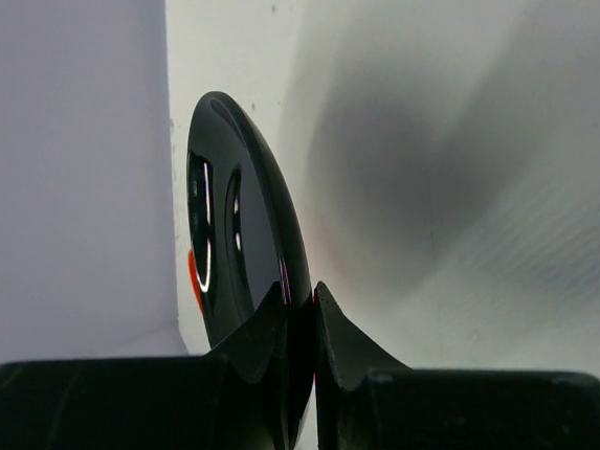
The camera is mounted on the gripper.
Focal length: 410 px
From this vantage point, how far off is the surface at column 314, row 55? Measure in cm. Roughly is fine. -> 23 centimeters
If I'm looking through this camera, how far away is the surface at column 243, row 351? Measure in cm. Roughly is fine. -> 9 centimeters
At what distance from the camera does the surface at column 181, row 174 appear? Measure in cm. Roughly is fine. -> 54 centimeters
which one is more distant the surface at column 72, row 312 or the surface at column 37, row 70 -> The surface at column 72, row 312
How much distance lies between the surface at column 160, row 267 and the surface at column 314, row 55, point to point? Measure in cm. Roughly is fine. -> 66 centimeters
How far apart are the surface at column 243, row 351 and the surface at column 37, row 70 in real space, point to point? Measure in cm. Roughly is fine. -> 45 centimeters
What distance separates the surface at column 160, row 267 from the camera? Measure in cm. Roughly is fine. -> 80 centimeters
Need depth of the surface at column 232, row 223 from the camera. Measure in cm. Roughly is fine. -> 21 centimeters
